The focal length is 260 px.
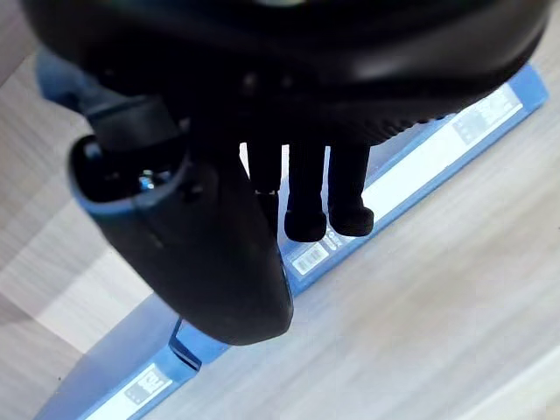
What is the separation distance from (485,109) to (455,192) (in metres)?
0.055

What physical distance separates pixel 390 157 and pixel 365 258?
0.228 ft

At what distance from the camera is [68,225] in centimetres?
39.2

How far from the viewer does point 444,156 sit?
0.564 ft

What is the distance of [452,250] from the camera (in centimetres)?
14.1

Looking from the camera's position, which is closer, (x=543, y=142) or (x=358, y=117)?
(x=358, y=117)

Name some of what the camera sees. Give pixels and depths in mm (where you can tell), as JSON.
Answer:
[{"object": "blue folder", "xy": [412, 166], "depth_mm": 172}, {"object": "cabinet shelf", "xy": [419, 315]}]

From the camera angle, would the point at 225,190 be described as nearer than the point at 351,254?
Yes

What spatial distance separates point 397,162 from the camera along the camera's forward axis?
0.561 feet

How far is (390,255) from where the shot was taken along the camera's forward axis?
0.169 meters

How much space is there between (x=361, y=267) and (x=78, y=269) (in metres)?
0.446

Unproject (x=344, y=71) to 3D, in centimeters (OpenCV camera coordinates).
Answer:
(1.0, -2.4, 4.5)

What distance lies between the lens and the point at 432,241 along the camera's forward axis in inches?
6.06

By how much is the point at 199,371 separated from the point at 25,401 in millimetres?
333

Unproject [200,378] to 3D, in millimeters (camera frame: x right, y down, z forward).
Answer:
(-68, 134, 213)

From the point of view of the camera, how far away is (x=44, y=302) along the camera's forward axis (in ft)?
1.386

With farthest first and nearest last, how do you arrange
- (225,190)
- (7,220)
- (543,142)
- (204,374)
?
(7,220), (204,374), (543,142), (225,190)

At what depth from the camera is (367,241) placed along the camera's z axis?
19.3 centimetres
